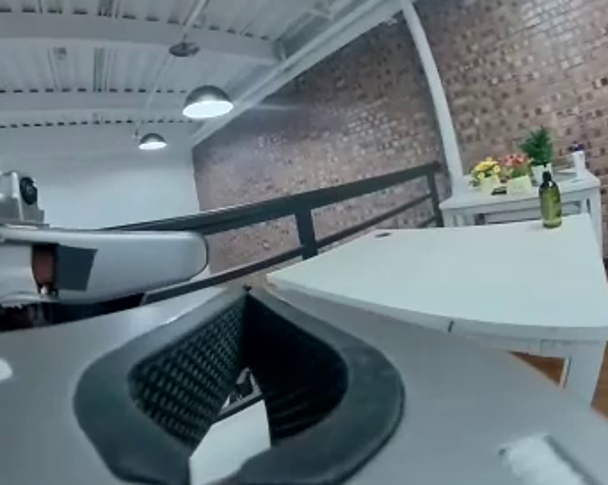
Does the gap between the lens and the spot at <347, 54> exceed 4 feet? Return a boolean.
True
Which is closer to where the photo was taken from, the spot at <242, 100> or the white table at <464, 278>?
The white table at <464, 278>
How far from the white table at <464, 278> is the spot at <347, 54>? Round it.
Roughly 8 feet
Order the spot at <393, 61> and the spot at <121, 93> by distance to the camera: which is closest?
The spot at <393, 61>
